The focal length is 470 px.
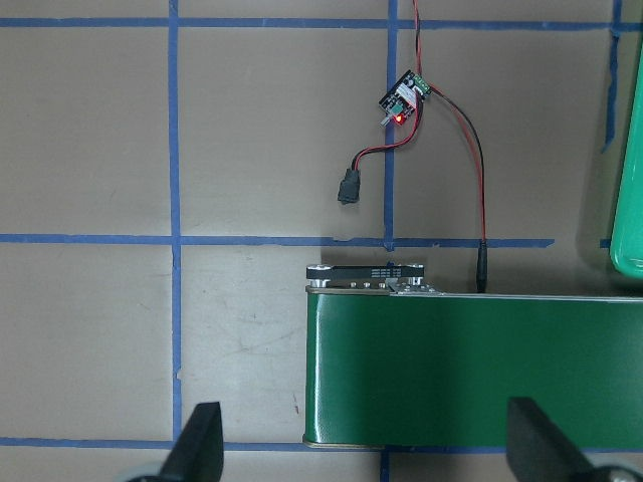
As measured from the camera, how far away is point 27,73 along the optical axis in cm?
51.6

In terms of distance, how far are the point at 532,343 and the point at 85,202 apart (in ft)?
1.637

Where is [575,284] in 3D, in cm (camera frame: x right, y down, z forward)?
(28.3, 4.7, 52.6)

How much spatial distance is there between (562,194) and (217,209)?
386mm

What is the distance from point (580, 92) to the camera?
512 millimetres

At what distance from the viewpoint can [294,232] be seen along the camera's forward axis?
20.65 inches

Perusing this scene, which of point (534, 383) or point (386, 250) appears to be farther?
point (386, 250)

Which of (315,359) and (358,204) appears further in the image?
(358,204)

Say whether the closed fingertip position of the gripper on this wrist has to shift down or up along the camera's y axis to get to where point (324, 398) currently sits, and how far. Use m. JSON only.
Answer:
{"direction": "down", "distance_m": 0.096}

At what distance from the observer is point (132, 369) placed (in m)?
0.535

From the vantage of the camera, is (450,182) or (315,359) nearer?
(315,359)

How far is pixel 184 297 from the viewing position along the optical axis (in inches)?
20.87

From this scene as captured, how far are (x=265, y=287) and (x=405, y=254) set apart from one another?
0.532ft

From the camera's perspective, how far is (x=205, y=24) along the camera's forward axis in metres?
0.510

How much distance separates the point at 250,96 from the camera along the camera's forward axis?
0.515 m

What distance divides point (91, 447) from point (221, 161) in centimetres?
36.6

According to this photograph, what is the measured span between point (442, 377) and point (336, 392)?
0.106 metres

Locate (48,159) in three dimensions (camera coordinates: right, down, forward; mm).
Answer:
(-309, -94, 522)

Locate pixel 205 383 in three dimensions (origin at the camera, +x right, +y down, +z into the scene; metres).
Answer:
(-0.136, 0.161, 0.536)

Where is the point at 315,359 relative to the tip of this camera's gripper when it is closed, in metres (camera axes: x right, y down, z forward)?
(-0.021, 0.058, 0.299)

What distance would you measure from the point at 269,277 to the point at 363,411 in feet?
0.575

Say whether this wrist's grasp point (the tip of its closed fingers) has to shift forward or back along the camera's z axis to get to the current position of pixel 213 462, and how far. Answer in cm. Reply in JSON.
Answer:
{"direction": "back", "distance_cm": 2.5}

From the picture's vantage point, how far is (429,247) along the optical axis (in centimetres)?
52.4

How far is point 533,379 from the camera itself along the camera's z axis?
0.458 m

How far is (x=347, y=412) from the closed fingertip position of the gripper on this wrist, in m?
0.321
